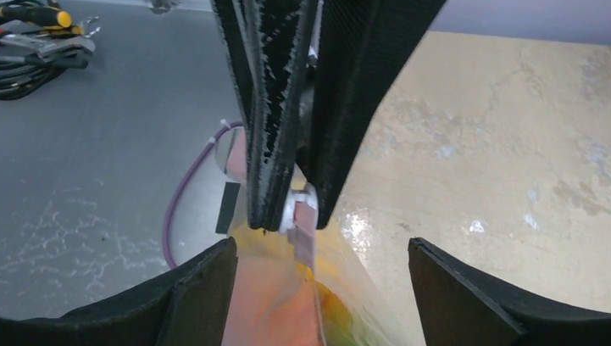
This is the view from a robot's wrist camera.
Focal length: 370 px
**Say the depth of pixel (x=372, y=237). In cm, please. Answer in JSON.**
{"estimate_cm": 43.2}

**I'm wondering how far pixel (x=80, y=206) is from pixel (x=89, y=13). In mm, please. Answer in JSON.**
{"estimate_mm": 347}

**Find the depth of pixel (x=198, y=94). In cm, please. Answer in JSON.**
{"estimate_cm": 52.8}

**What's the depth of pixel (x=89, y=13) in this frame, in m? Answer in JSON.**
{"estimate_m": 0.612}

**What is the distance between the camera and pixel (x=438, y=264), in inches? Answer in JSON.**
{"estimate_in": 3.9}

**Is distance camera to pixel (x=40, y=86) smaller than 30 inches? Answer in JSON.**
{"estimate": true}

